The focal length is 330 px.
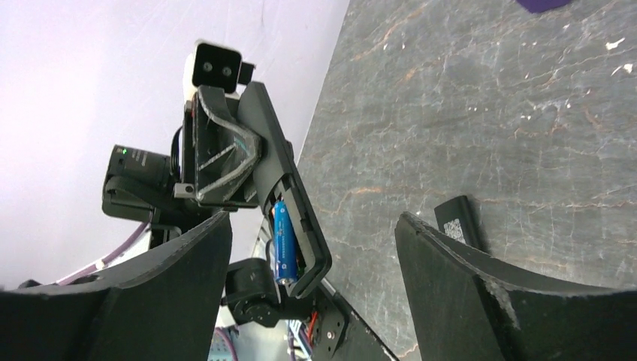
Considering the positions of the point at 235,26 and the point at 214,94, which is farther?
the point at 235,26

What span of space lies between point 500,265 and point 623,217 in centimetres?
21.8

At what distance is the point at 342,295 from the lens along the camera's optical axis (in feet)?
1.56

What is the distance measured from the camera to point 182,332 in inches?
3.68

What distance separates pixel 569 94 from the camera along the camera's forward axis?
27.3 centimetres

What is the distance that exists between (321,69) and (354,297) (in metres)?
0.50

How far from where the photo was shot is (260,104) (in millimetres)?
214

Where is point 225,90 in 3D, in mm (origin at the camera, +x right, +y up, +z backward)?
(-88, 88, -312)

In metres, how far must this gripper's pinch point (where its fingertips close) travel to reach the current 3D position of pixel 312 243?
0.01

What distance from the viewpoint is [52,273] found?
2.070ft

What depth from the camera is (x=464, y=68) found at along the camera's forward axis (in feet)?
1.23

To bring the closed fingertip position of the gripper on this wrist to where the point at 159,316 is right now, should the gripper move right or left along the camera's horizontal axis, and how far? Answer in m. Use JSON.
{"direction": "left", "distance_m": 0.037}

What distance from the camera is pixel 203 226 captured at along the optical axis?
123mm

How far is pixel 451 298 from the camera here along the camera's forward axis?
0.289 ft

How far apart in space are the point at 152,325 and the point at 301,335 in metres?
0.52

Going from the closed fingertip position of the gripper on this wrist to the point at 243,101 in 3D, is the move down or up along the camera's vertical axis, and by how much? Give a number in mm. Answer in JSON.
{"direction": "up", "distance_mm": 75}

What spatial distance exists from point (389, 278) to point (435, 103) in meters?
0.23

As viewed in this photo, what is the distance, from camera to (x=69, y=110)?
57.6 cm

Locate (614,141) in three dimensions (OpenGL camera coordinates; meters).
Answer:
(0.222, 0.030, -0.240)

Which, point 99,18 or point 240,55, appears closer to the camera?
point 240,55

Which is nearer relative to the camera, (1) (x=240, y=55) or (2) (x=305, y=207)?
(2) (x=305, y=207)

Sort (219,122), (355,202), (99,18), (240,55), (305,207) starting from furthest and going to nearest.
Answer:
1. (99,18)
2. (355,202)
3. (240,55)
4. (219,122)
5. (305,207)

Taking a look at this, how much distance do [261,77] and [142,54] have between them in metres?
0.23

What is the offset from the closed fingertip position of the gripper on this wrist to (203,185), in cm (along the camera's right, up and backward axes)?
(-8.4, 1.4, -9.6)

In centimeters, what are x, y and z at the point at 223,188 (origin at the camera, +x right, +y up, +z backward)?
(-6.6, -0.5, -22.8)

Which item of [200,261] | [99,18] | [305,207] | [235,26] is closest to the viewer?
[200,261]

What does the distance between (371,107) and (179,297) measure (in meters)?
0.47
